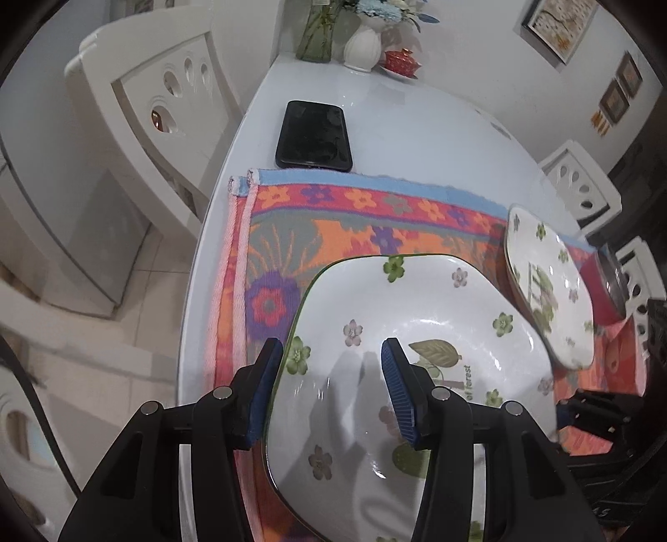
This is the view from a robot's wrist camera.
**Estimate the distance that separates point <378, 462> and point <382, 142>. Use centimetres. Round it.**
33 centimetres

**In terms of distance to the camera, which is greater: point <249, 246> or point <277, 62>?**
Point <277, 62>

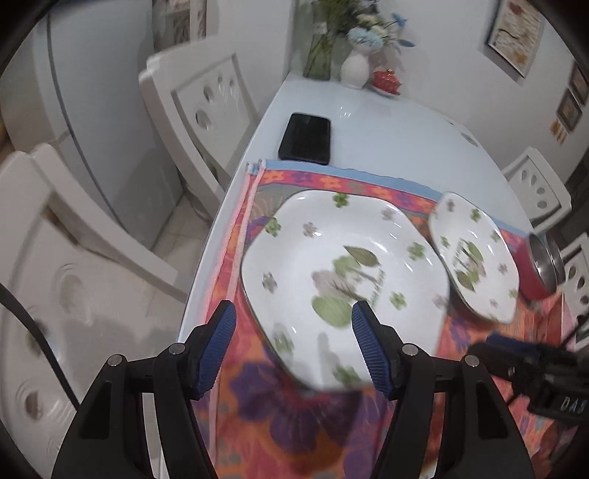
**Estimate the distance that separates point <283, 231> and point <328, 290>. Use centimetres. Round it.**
7 centimetres

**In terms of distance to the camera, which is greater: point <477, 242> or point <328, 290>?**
Point <477, 242>

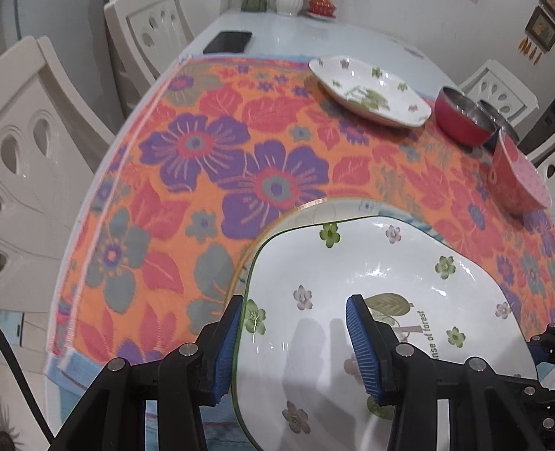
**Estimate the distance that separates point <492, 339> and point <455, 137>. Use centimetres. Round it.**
33 centimetres

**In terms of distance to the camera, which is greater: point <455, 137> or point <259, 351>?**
Point <455, 137>

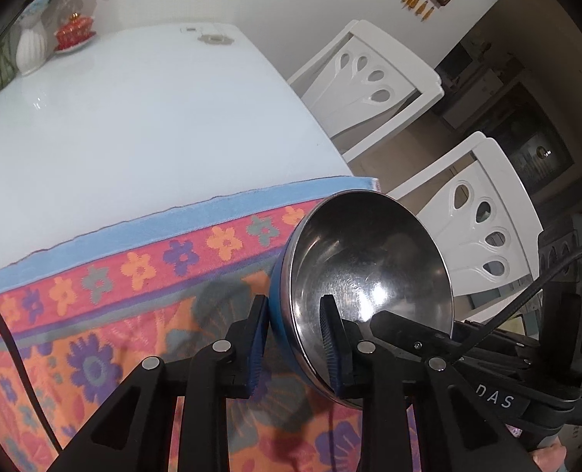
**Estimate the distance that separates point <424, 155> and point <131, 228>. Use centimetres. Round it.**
297 centimetres

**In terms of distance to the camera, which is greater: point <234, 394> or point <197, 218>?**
Point <197, 218>

